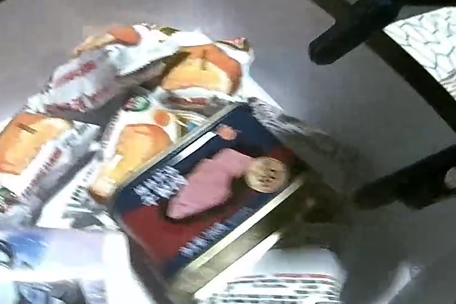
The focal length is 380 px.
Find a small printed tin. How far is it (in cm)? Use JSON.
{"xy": [229, 185], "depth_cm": 17.0}
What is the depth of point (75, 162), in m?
0.240
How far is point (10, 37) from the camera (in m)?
0.220
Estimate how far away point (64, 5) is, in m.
0.225
